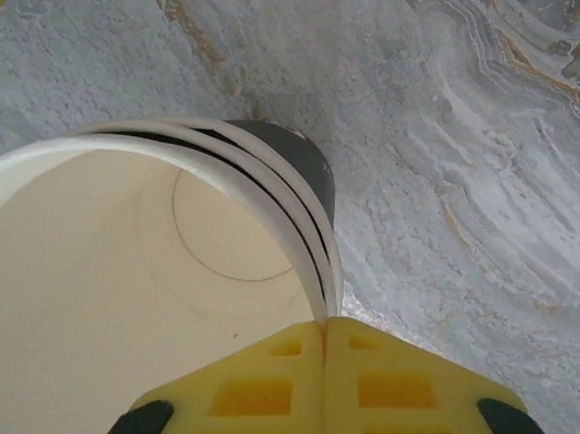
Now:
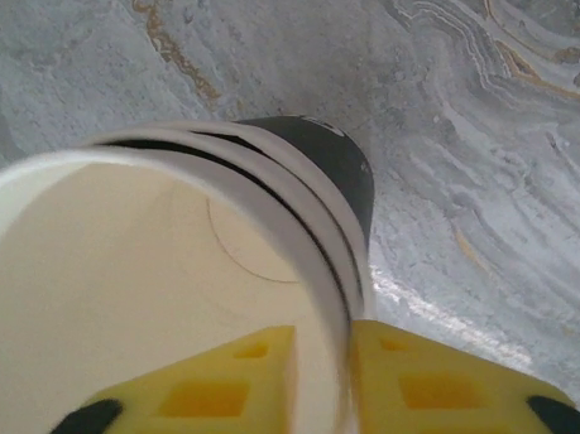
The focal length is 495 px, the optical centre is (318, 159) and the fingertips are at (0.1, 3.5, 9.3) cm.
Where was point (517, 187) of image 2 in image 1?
[504, 167]
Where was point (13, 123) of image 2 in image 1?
out of view
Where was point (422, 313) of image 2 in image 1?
[406, 286]
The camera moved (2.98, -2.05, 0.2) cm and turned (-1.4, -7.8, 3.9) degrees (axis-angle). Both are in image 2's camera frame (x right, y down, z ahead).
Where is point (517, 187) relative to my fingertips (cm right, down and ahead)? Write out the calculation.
Match in image 1: (504, 167)
Lens distortion: small
Without the rotation = (504, 167) rotated by (1.4, 7.8, -3.9) degrees = (585, 139)
Disparity in x = 585 − 517 = 68 px
Pixels from centre = 585 − 318 = 267 px
Depth = (focal length × move right − pixels from centre × move ahead) ÷ disparity = (495 × 2.98 − 267 × 0.2) ÷ 68 = (1475.1 − 53.4) ÷ 68 = 1421.7 ÷ 68 = 20.9 cm
Right of the camera = (x − centre x) × depth ÷ focal length = (517 − 318) × 20.9 ÷ 495 = 8.4 cm
Down from the camera = (y − centre y) × depth ÷ focal length = (187 − 159) × 20.9 ÷ 495 = 1.2 cm
Offset = (right, down, depth) − fingertips = (8.4, 1.2, 20.9) − (0.1, 3.5, 9.3) = (8.3, -2.3, 11.6) cm
Between the fingers? no
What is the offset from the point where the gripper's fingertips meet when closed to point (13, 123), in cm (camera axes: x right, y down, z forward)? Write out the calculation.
Match in image 1: out of view, so can't triangulate
Estimated depth ≈ 26.0 cm
Right of the camera ≈ -16.2 cm
Down from the camera ≈ -1.9 cm
Offset = (right, down, depth) − fingertips = (-16.2, -1.9, 26.0) − (0.1, 3.5, 9.3) = (-16.3, -5.4, 16.7) cm
Between the fingers? no
